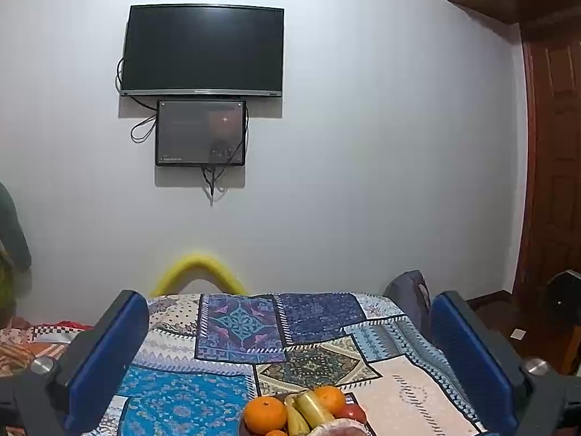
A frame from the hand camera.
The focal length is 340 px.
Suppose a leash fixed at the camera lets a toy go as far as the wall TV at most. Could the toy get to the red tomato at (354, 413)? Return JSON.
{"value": "yes"}
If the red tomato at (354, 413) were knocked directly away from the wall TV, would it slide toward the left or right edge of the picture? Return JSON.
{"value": "right"}
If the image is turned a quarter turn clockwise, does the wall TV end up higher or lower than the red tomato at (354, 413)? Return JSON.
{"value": "higher"}
